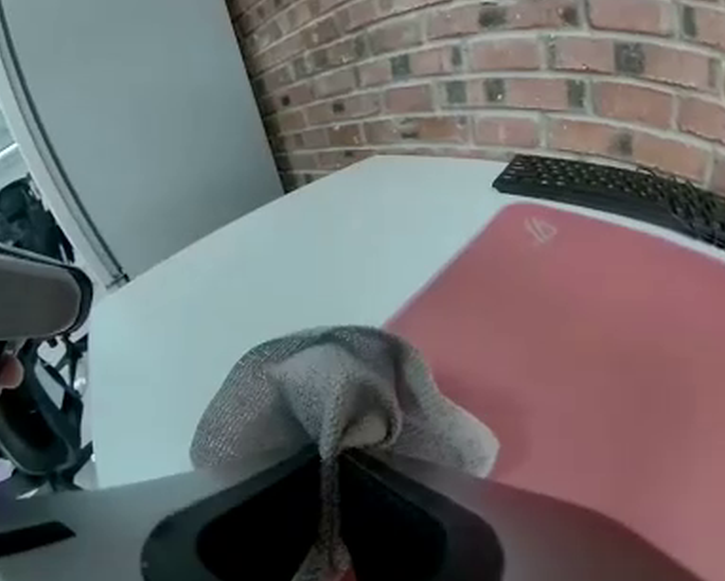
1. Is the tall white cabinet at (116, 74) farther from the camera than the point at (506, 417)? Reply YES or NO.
YES.
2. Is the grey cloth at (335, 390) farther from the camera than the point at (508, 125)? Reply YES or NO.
NO.
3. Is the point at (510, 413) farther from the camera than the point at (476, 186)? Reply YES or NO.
NO.
